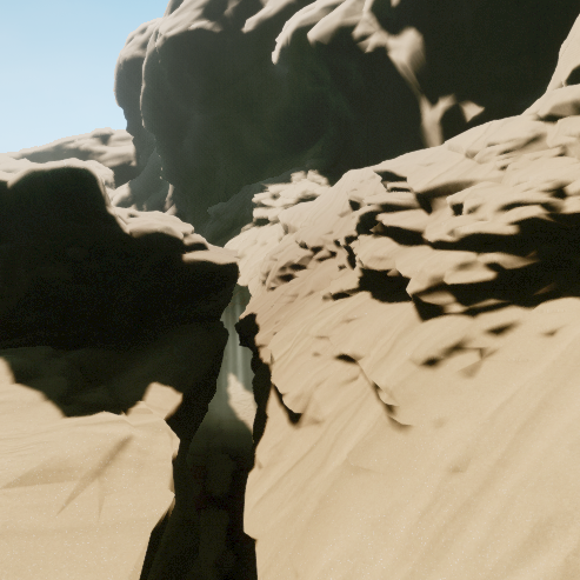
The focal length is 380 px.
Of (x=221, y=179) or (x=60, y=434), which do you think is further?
(x=221, y=179)

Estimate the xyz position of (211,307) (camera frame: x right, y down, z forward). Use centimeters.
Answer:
(-324, 71, 1560)

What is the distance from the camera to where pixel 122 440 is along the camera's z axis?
630cm

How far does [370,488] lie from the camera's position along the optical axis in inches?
240

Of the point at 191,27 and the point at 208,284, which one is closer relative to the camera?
the point at 208,284

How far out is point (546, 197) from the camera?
783 cm

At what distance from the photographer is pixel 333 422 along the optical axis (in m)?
7.87

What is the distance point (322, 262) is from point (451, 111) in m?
12.6

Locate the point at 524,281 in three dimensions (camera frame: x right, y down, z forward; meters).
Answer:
(4.87, -0.18, 7.74)

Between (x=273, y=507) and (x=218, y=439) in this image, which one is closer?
(x=273, y=507)

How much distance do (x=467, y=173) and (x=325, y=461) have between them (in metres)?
8.37

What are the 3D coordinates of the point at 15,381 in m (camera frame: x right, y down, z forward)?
(-5.53, 1.85, 7.74)

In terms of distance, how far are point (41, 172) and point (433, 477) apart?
11260 millimetres

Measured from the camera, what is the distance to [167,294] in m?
11.7

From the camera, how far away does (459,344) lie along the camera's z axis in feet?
23.8

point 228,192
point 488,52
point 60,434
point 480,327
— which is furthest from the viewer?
point 228,192

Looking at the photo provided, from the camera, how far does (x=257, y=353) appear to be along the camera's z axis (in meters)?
14.5

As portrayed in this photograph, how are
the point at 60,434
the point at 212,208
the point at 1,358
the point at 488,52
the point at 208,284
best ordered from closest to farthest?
the point at 60,434 < the point at 1,358 < the point at 208,284 < the point at 488,52 < the point at 212,208

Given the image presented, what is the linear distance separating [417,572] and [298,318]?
787 cm

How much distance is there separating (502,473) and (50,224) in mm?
11614

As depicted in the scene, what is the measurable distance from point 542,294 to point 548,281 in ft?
1.00

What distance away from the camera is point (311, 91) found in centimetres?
3368

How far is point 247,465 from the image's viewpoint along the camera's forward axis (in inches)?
866
